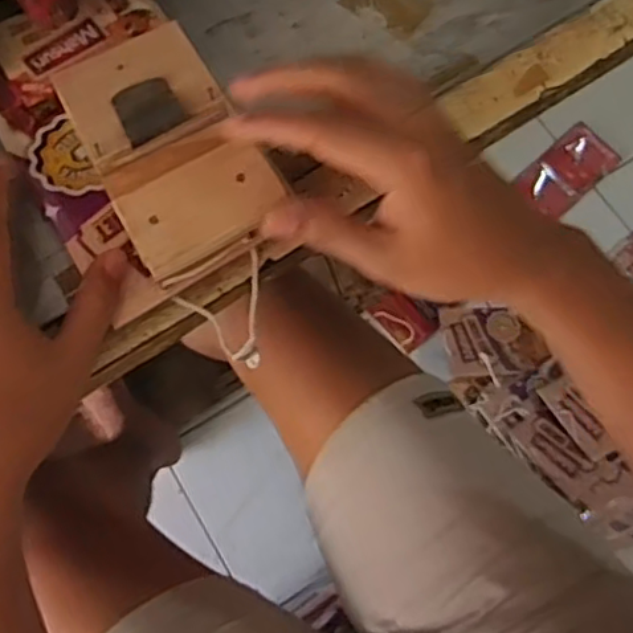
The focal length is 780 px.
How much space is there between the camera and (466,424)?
2.058ft

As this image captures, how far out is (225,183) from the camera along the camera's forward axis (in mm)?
388

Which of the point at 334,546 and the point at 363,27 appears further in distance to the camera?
the point at 334,546

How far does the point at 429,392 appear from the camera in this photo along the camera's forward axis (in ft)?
2.073

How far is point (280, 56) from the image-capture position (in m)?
0.453

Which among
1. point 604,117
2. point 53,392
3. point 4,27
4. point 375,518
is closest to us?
point 53,392

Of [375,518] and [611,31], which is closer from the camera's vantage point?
[611,31]

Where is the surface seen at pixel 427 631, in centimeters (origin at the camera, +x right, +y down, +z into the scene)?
(7.5, 21.5, 55.8)

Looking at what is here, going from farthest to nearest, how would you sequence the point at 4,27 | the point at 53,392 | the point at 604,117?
the point at 604,117
the point at 4,27
the point at 53,392

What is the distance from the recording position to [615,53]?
47.7 centimetres

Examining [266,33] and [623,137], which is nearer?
[266,33]

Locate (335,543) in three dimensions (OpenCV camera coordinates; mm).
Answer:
(14, 178, 630)

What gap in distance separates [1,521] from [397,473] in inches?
12.45

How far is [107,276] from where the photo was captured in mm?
393

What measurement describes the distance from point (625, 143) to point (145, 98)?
4.348ft

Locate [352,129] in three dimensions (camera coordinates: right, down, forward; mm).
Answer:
(17, -87, 357)

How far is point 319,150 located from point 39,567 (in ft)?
1.404

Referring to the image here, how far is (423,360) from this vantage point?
4.397 ft

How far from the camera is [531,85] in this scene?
1.520 feet

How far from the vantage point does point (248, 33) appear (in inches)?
17.92

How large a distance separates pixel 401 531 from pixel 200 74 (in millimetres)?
367

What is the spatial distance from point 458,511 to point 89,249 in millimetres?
330

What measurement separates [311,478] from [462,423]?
0.427ft
